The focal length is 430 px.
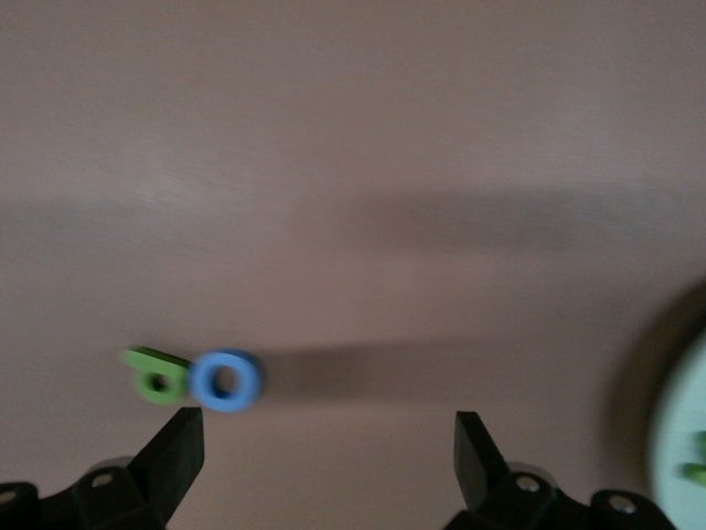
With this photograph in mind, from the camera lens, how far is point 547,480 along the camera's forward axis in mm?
106

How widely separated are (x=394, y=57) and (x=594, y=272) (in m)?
0.150

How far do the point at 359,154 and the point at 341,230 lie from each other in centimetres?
3.9

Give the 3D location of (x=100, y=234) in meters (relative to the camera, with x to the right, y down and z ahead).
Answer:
(-0.129, -0.018, 0.214)

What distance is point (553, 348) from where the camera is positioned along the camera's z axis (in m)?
0.230

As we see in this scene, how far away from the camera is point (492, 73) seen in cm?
20.8

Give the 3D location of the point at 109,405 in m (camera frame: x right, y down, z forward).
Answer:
(-0.133, 0.073, 0.228)

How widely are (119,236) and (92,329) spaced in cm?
5.2

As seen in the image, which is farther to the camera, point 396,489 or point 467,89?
point 396,489

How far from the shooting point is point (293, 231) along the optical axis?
217 mm

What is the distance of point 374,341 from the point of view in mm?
227

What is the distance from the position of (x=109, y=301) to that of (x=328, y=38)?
17.2 centimetres

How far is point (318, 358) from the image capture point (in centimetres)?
22.8

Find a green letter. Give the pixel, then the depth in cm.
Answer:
(156, 377), 22.5 cm

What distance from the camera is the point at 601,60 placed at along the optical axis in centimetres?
20.9

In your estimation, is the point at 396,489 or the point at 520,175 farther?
the point at 396,489

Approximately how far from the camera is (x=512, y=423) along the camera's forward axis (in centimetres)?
23.6

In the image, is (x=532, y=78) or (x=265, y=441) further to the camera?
(x=265, y=441)
